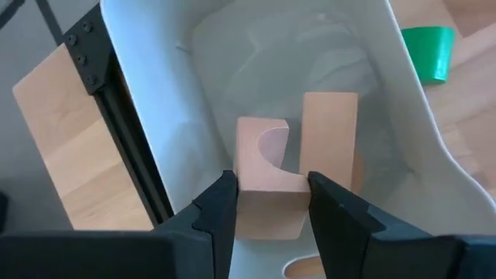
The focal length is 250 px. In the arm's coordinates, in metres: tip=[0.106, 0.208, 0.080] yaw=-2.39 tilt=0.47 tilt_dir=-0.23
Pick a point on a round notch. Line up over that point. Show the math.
Round notch: pixel (267, 174)
Spot straight below the gripper: (273, 186)
Gap right in the image ≈ -0.002 m
Gap up in the image ≈ 0.005 m
Image right, in the arm's axes = (cos(yaw), sin(yaw)) = (cos(-2.39), sin(-2.39)) = (-0.731, -0.683)
Image up, in the arm's axes = (-sin(yaw), cos(yaw)) = (0.683, -0.731)
Move = gap right × image right + gap up × image up = -0.002 × (-0.731, -0.683) + 0.005 × (0.683, -0.731) = (0.005, -0.002) m
New position = tip + move = (0.106, 0.208) + (0.005, -0.002) = (0.111, 0.206) m
Length of the move = √(0.005² + (-0.002)²) = 0.005 m
Lined up before the move (within 0.02 m)? 0.005 < 0.02, so yes
